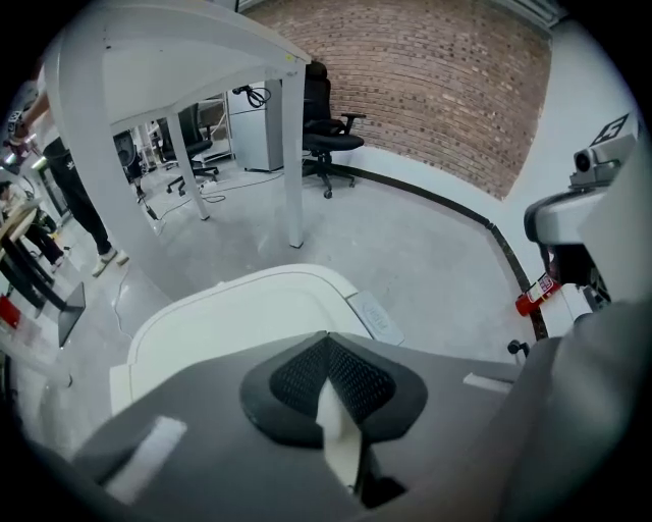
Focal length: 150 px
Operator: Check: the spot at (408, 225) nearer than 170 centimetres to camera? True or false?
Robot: true
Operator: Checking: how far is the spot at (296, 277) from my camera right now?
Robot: roughly 0.158 metres
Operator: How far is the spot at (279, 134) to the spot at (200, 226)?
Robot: roughly 1.313 metres
